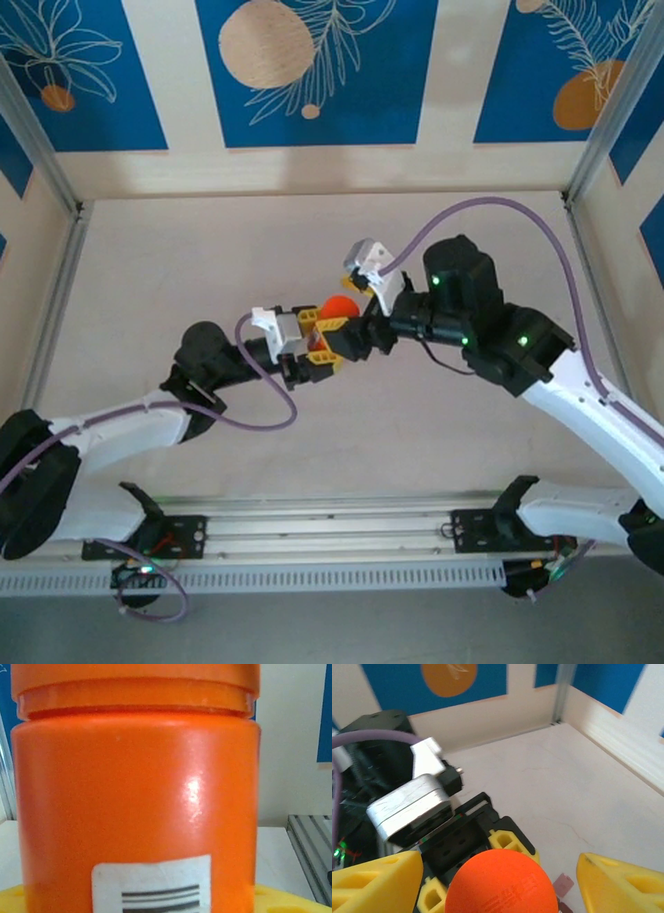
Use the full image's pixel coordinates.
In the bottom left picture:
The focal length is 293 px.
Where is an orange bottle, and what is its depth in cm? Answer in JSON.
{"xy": [135, 829], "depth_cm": 5.0}
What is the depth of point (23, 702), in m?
0.057
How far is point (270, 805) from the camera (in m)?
0.664
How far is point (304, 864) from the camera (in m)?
0.503
